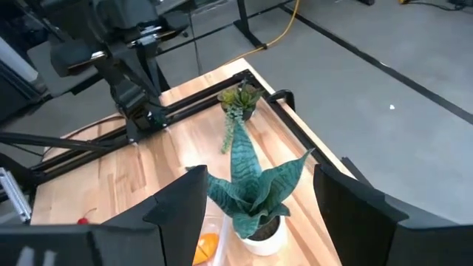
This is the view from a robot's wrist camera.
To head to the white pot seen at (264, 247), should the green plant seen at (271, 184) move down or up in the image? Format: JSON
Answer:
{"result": "down"}
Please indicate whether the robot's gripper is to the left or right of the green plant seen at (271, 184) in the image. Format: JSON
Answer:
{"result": "left"}
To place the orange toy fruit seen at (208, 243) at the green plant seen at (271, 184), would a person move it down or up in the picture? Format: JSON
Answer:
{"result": "up"}
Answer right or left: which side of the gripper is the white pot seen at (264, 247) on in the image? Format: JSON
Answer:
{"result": "right"}
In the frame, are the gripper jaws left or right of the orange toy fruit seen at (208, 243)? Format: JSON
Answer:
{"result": "right"}
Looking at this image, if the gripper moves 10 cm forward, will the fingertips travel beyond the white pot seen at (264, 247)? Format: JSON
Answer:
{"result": false}
